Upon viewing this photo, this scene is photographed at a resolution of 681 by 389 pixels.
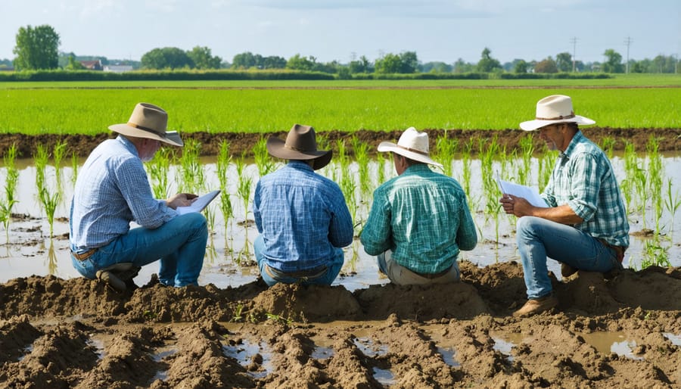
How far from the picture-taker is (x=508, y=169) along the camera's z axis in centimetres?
1235

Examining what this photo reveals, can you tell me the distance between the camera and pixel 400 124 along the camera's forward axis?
18.8 m

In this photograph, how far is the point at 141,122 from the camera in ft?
18.5

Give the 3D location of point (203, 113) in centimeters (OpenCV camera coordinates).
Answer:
(-381, -223, 2228)

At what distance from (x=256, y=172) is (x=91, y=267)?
258 inches

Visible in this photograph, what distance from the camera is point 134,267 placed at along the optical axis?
18.6ft

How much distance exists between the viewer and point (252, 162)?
542 inches

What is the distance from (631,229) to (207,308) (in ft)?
15.9

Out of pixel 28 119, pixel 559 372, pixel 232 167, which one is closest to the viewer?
pixel 559 372

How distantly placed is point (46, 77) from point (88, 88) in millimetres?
28850

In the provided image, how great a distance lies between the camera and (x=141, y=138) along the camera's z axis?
223 inches

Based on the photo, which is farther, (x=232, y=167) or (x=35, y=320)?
(x=232, y=167)

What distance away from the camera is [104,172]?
5.36m

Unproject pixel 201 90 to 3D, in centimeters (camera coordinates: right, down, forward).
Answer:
(-783, -586, 4531)

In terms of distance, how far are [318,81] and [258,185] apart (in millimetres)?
72824

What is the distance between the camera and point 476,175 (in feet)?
38.9

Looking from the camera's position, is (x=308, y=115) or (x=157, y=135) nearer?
(x=157, y=135)

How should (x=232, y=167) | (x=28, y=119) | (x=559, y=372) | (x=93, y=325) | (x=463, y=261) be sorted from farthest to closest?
(x=28, y=119) > (x=232, y=167) > (x=463, y=261) > (x=93, y=325) > (x=559, y=372)

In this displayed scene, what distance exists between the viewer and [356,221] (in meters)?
8.52

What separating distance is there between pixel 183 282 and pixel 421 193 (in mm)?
1856

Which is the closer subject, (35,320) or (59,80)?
(35,320)

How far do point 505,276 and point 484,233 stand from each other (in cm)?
211

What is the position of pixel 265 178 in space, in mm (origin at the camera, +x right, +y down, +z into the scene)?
(-506, -110, 5453)
